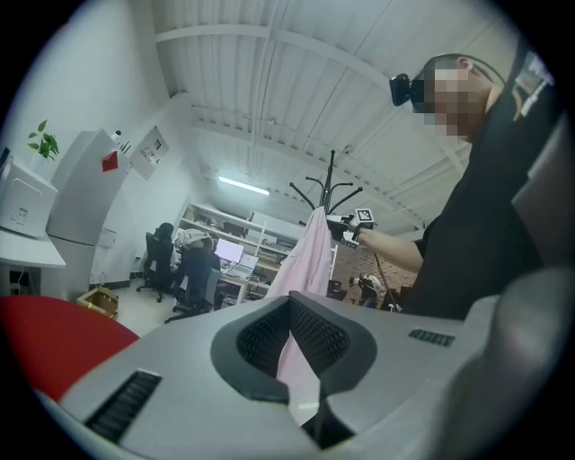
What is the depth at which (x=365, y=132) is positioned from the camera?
4.501 feet

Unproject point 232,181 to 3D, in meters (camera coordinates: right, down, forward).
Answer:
(-1.133, -0.977, 2.516)

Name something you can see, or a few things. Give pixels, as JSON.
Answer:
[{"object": "garment", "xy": [305, 252]}]

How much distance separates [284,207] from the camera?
3.795 m

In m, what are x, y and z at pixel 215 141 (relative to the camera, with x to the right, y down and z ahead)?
(-1.357, -1.630, 2.058)

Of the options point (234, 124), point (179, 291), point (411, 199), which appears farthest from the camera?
point (411, 199)

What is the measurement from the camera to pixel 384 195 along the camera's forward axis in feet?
7.585

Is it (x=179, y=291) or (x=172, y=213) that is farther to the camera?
(x=172, y=213)

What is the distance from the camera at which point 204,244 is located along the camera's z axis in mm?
1362

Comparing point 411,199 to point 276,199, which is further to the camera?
point 276,199

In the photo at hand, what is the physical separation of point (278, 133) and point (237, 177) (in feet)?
5.740

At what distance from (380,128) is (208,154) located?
3086 mm

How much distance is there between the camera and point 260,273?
293.0cm

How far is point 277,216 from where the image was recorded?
13.113ft

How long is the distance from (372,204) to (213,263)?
10.132 ft

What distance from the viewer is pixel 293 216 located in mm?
3957

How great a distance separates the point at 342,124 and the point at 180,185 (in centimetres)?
298.6

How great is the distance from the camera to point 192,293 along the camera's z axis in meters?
1.239
